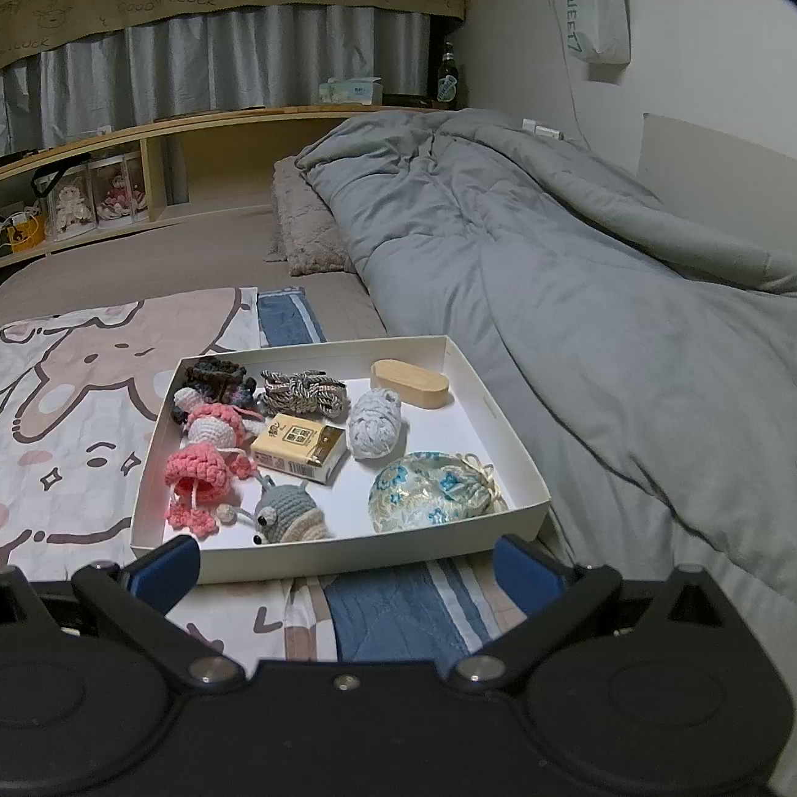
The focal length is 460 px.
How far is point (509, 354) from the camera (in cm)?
46.1
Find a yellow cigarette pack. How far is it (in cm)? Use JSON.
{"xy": [300, 454], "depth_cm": 39.9}
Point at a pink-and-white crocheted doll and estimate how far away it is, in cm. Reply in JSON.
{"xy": [213, 430], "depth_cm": 39.7}
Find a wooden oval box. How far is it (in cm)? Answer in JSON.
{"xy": [410, 384], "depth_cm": 49.3}
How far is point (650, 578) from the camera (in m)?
0.252
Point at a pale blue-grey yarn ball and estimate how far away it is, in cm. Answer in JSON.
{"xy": [375, 423], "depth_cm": 40.9}
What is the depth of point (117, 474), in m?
0.416
